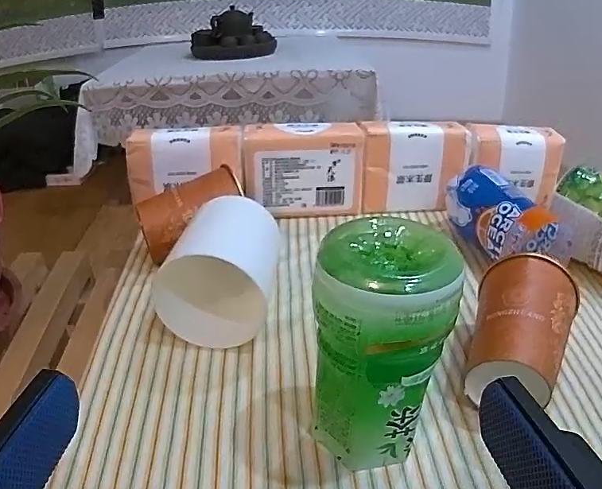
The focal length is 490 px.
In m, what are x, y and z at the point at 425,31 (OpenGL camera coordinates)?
(0.483, 0.808, -1.701)

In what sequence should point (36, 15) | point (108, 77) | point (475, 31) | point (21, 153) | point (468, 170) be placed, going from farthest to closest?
point (475, 31) > point (36, 15) > point (21, 153) > point (108, 77) > point (468, 170)

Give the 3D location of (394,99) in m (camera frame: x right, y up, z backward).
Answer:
(0.371, 0.564, -1.837)

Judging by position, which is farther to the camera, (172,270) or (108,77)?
(108,77)

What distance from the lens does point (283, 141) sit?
447mm

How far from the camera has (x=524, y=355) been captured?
0.242 meters

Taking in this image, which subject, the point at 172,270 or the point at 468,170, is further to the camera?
the point at 468,170

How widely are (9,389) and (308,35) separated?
1612mm

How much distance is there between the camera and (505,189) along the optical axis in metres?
0.397

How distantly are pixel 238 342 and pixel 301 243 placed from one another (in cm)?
14.7

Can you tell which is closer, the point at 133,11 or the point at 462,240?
the point at 462,240

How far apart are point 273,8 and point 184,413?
1.651 metres

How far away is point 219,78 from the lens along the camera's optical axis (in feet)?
3.514

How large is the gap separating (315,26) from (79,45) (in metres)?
0.891

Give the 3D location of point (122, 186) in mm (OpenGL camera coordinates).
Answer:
(-493, 159, -1288)

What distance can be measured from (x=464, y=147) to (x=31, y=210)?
1.136m

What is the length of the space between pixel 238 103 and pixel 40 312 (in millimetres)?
819

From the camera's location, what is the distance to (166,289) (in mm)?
303

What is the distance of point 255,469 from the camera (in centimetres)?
24.1

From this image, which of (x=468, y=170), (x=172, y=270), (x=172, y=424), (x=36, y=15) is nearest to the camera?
(x=172, y=424)

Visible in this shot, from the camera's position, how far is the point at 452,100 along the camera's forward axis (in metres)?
1.852

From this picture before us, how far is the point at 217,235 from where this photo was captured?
1.018 feet

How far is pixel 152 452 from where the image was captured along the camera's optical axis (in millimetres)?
246
